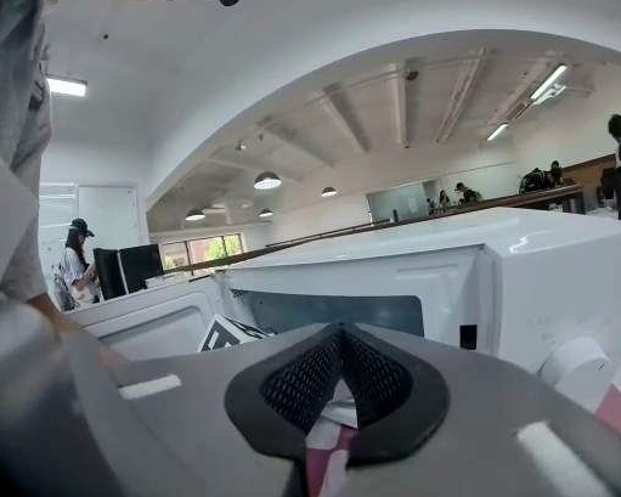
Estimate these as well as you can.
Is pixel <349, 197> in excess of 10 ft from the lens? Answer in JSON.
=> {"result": true}
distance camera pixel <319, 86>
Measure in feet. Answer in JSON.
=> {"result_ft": 3.5}
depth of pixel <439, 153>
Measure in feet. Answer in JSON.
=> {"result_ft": 12.4}
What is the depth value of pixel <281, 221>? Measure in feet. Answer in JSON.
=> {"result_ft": 18.7}
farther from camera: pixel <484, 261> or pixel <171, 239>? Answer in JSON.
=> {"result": "pixel <171, 239>"}
